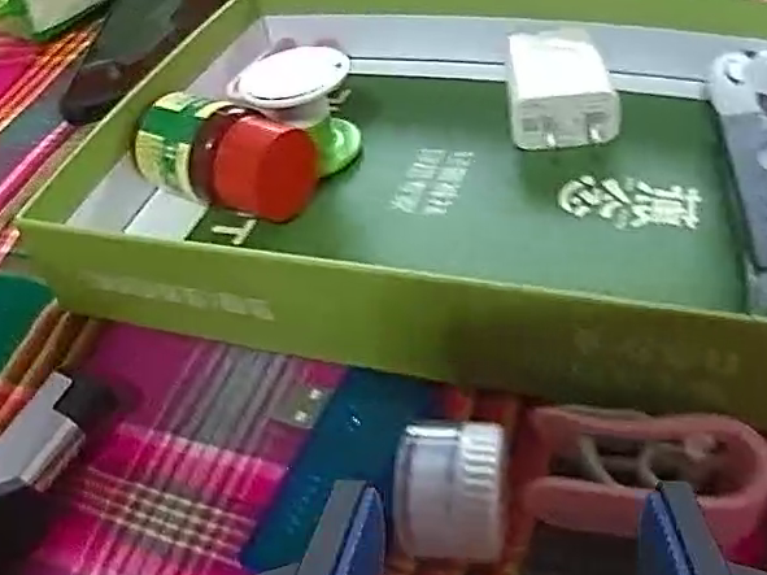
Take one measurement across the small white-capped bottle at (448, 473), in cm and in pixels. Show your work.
True size ≈ 2.6 cm
Edges: (447, 561), (450, 422)
Size in pixels = sqrt((450 - 447)^2 + (561 - 422)^2) = 139 px
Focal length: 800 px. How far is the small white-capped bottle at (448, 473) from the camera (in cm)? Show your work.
Depth = focal length * true size / size in pixels = 800 * 2.6 / 139 = 15.0 cm
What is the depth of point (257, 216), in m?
0.218
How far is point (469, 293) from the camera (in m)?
0.158
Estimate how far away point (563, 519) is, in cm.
15.5
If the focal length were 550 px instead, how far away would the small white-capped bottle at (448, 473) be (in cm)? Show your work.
Depth = focal length * true size / size in pixels = 550 * 2.6 / 139 = 10.3 cm
